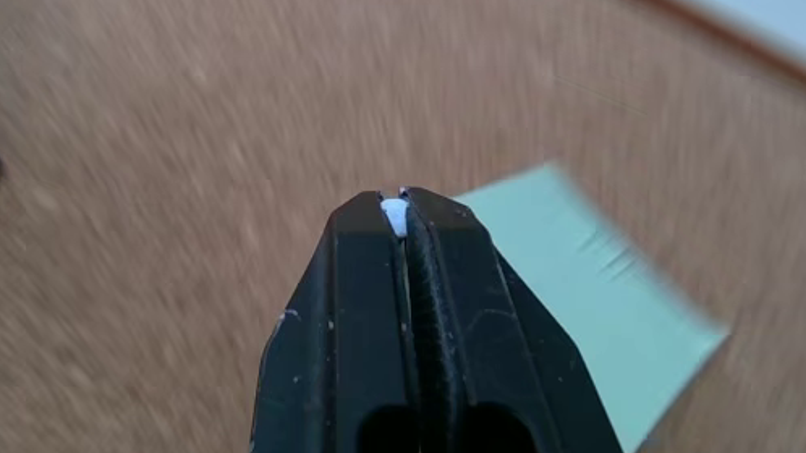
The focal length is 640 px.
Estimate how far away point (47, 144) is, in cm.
14.3
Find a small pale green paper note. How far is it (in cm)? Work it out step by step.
Pixel: (594, 301)
Edges: (530, 169), (678, 393)
Span in the image = sqrt((678 - 530)^2 + (393 - 169)^2) = 268 px
Actual span ≈ 5.9 cm
Depth = focal length * actual span / span in the image = 640 * 5.9 / 268 = 14.1 cm
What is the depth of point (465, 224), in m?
0.081
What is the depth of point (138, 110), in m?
0.154
